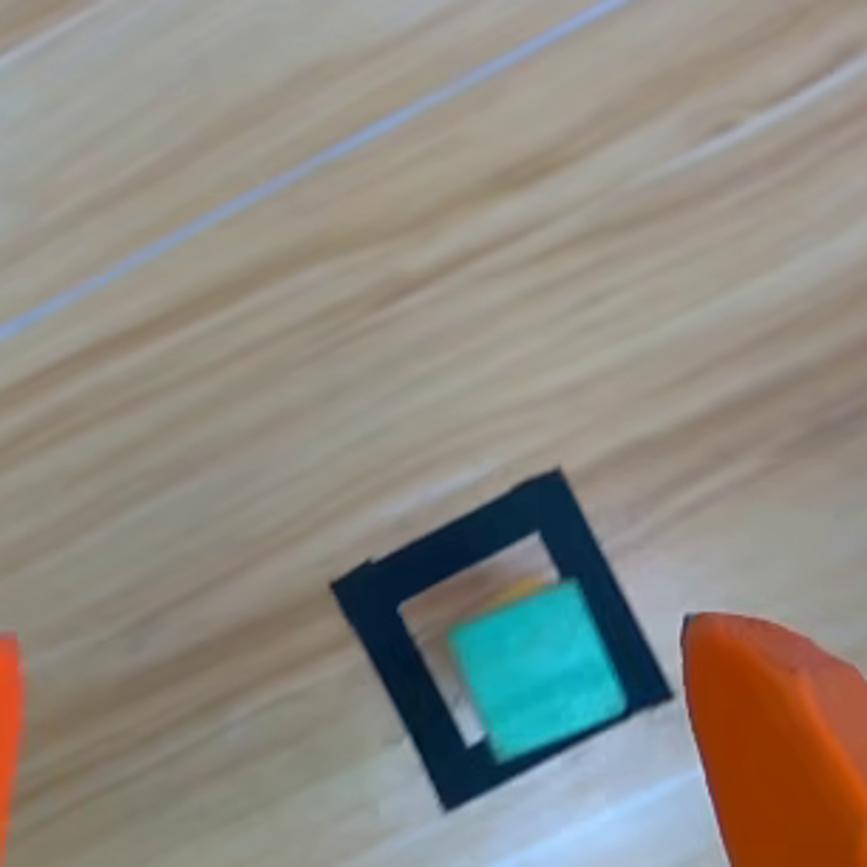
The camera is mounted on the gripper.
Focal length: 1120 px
the teal-green cube aperture needed - 0.05 m
range to the teal-green cube - 0.40 m
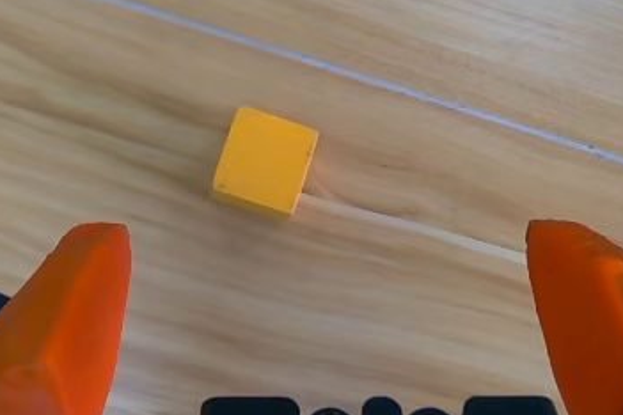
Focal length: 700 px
the yellow cube aperture needed - 0.04 m
range to the yellow cube - 0.31 m
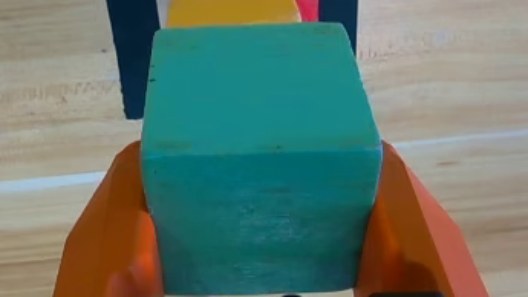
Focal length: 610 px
range to the teal-green cube seen at x=262, y=149 - 0.10 m
